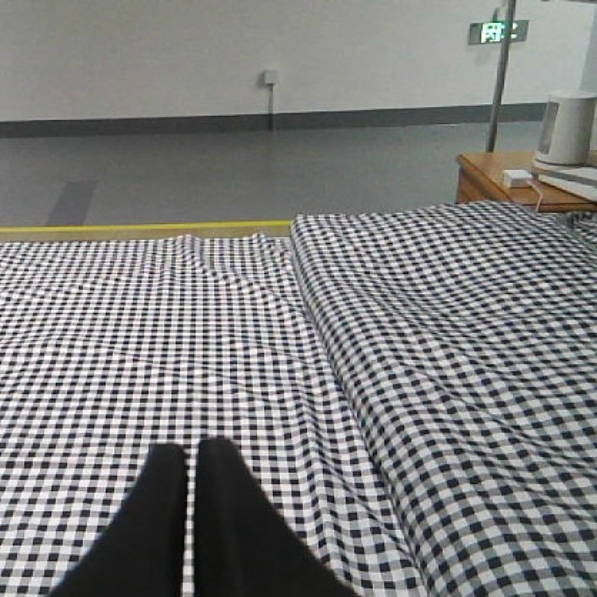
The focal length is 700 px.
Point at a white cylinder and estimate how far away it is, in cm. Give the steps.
Pixel: (564, 143)
Endpoints: (560, 164), (571, 92)
Apparent size = √((571 - 560)² + (164 - 92)²) = 73 px
Physical size ≈ 17.8 cm
Distance = focal length × physical size / apparent size = 700 × 17.8 / 73 = 170.7 cm
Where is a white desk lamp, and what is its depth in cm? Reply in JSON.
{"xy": [596, 184], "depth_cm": 167.0}
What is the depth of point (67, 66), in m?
4.543
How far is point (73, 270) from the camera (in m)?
1.361
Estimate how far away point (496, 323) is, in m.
0.955
